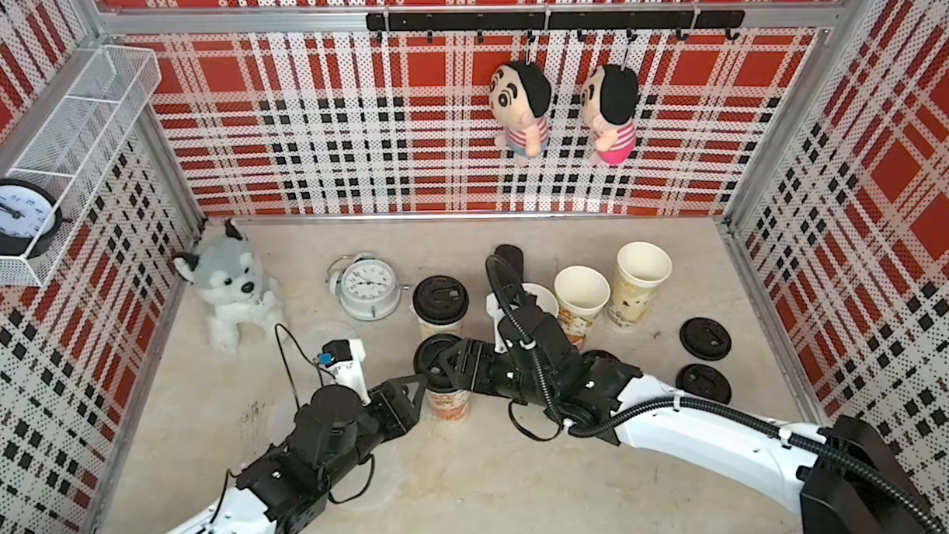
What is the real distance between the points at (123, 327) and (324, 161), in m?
0.491
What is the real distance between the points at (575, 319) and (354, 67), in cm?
58.1
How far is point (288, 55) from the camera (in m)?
0.987
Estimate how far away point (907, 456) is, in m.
0.825
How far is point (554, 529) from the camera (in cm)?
84.4
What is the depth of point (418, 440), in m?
0.924
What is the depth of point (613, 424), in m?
0.562
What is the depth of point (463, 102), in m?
1.070
